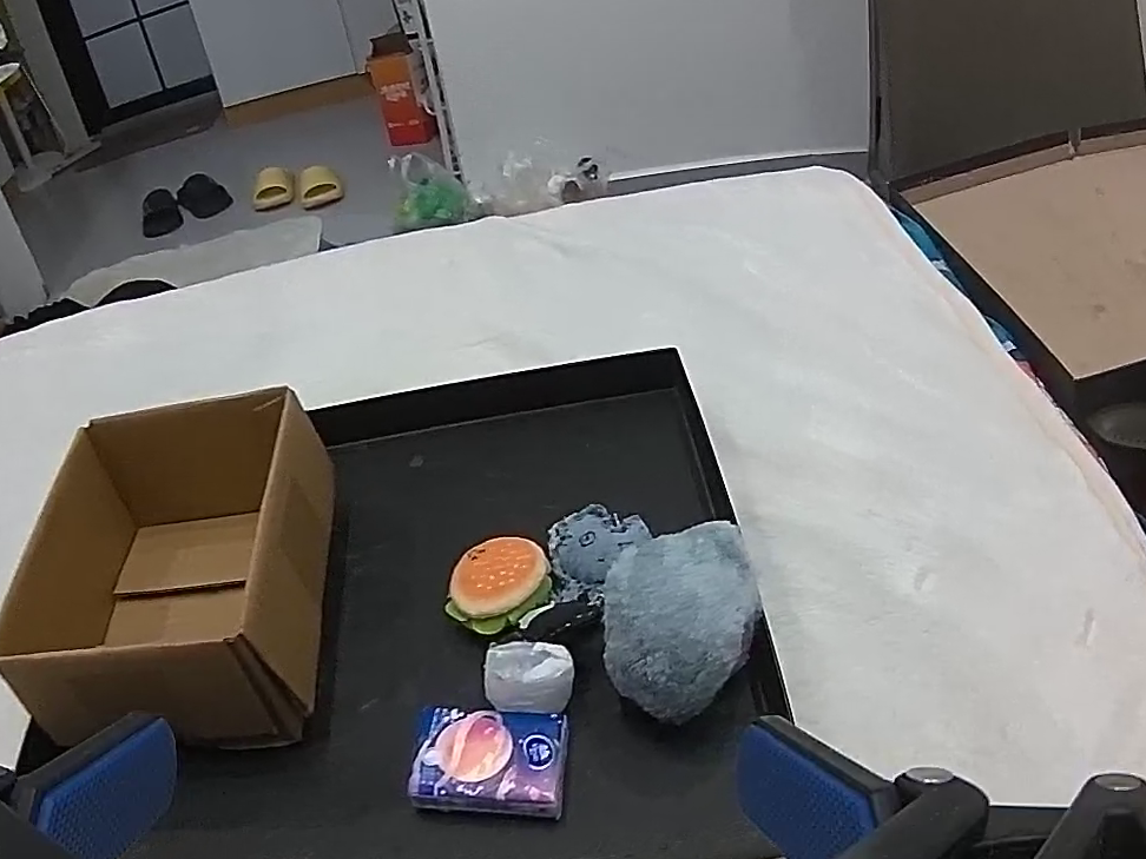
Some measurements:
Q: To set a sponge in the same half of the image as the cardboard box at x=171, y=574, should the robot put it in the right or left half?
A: left
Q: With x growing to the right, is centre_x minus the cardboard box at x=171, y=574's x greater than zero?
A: yes
